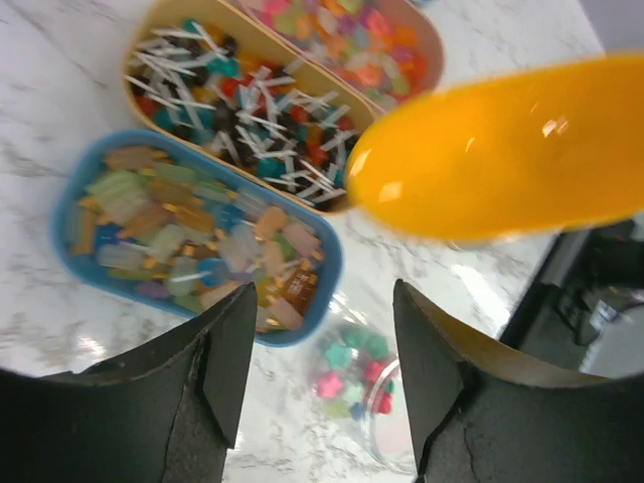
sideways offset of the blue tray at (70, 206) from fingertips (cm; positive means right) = -15.8
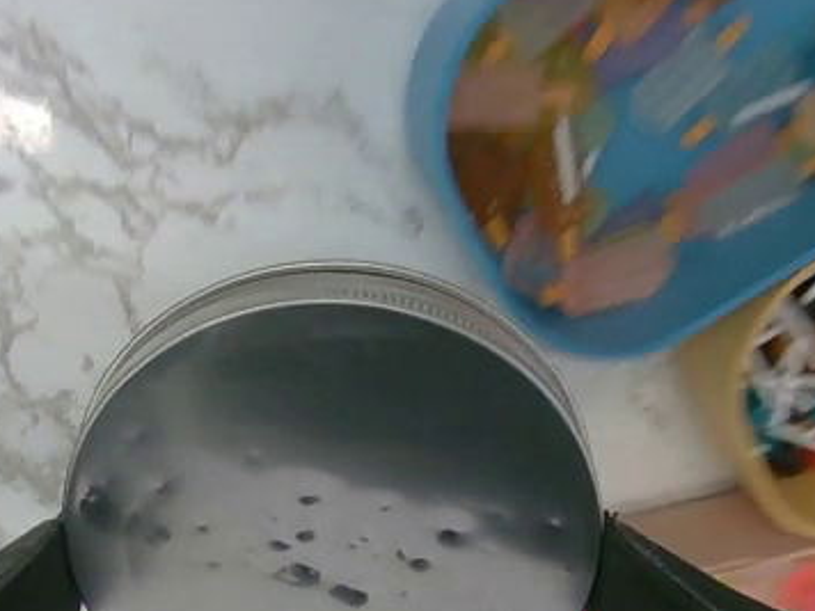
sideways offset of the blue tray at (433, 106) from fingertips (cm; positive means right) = 2.2
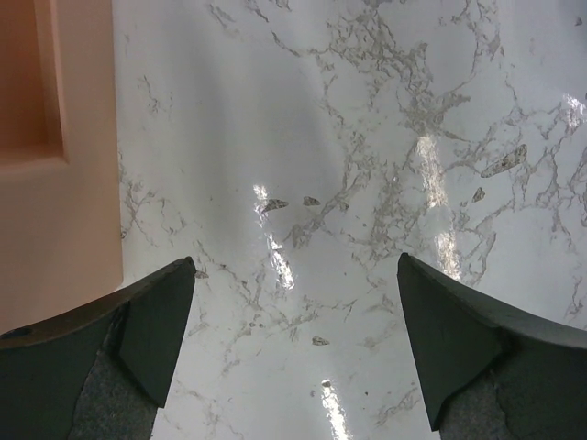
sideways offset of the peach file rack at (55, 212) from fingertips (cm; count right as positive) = -9.9
